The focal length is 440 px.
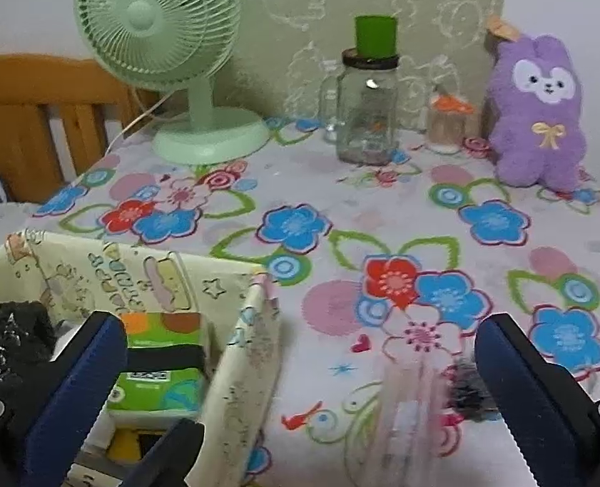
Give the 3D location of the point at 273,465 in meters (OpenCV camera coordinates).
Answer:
(-0.016, 0.139, 0.250)

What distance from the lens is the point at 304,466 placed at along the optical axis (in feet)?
0.817

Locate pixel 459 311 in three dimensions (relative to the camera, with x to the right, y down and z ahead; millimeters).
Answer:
(133, 59, 349)

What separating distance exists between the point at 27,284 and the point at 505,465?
13.92 inches

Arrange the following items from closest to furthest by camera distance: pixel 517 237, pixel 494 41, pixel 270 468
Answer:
1. pixel 270 468
2. pixel 517 237
3. pixel 494 41

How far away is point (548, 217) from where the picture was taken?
451 mm

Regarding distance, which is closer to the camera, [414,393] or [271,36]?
[414,393]

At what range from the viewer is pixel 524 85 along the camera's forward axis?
481 millimetres

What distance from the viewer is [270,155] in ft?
1.909

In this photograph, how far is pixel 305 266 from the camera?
0.403 metres

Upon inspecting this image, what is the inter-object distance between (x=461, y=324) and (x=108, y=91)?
2.243ft

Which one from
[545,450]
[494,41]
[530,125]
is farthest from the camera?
[494,41]

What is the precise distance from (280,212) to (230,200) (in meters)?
0.063

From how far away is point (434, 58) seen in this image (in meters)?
0.581

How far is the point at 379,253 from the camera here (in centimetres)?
41.3

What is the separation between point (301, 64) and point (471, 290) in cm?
44.2

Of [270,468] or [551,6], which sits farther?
[551,6]

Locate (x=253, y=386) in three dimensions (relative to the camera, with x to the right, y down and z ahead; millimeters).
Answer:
(-25, 78, 230)

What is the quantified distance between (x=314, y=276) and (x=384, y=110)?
242 millimetres

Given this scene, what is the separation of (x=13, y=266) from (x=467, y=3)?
0.621m

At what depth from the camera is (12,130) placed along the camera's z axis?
0.818 meters

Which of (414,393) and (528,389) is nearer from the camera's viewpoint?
(528,389)

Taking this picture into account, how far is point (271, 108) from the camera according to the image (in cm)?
69.3
